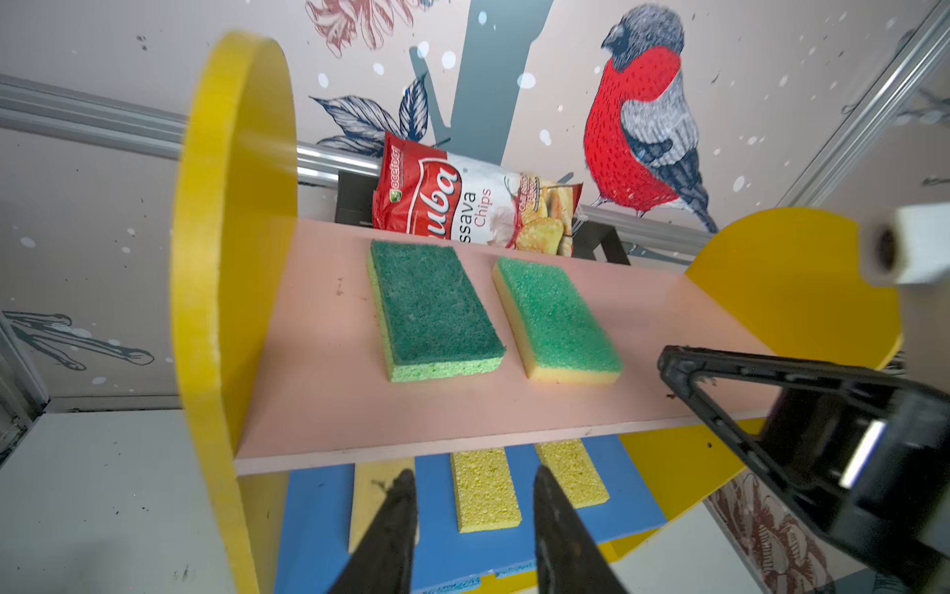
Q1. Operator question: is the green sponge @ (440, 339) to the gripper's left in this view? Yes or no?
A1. Yes.

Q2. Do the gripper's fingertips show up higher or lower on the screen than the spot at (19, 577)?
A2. Higher.

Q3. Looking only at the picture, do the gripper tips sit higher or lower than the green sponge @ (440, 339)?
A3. Lower.

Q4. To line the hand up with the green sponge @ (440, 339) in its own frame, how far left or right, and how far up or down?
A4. 1.7cm left; 2.8cm down.

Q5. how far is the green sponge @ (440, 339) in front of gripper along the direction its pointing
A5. 10.7cm.

